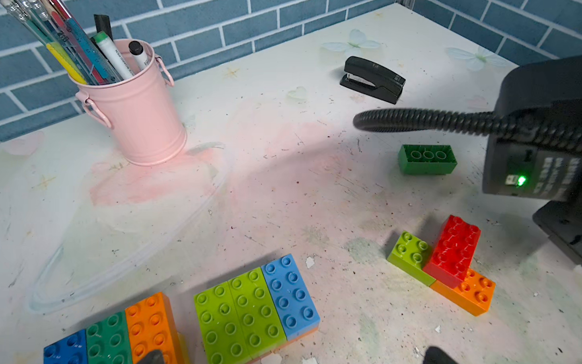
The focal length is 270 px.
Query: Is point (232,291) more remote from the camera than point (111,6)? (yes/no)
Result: No.
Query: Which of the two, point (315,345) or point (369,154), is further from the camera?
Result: Probably point (369,154).
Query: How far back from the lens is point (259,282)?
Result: 24.1 cm, roughly.
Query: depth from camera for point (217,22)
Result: Around 50.4 cm.
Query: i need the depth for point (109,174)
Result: Roughly 36.8 cm from the viewpoint.
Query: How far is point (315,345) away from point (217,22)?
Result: That's roughly 51.2 cm.
